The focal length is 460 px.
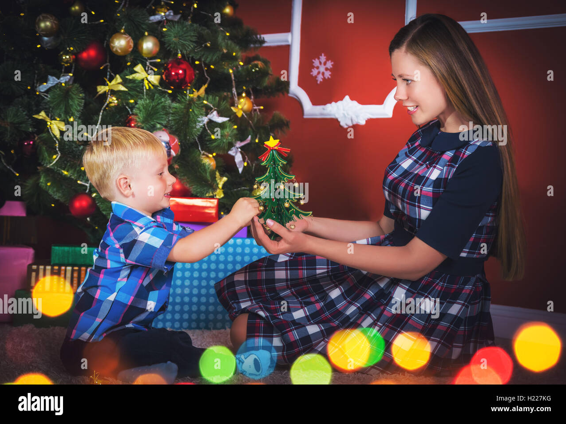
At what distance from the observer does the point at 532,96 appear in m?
1.98

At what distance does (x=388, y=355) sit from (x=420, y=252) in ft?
0.90

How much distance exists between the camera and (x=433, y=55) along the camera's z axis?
1173 mm

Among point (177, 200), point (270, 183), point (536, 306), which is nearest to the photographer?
point (270, 183)

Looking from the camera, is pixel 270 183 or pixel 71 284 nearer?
pixel 270 183

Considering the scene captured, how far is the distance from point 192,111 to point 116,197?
680 millimetres

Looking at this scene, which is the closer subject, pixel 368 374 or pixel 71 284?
pixel 368 374

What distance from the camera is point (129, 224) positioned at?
118 cm

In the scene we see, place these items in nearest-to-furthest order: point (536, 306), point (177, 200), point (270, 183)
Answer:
point (270, 183), point (177, 200), point (536, 306)

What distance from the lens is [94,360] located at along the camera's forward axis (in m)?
1.17

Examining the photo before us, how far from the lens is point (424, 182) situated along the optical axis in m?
1.21

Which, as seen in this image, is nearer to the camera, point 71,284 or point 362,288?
point 362,288

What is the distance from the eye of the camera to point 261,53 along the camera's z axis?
105 inches

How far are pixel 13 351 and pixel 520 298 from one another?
6.59 ft

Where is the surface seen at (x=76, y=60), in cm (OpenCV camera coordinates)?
(-85, -62, 188)

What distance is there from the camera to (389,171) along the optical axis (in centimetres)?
136

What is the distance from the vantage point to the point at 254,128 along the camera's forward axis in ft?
7.11

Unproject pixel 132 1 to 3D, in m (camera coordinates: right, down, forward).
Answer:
(-0.68, -0.96, 2.09)

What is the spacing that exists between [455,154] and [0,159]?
72.2 inches

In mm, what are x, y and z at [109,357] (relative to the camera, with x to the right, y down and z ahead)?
(-438, 368, 1159)

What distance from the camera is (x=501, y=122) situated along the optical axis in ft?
3.94

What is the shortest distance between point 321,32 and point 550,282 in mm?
1695
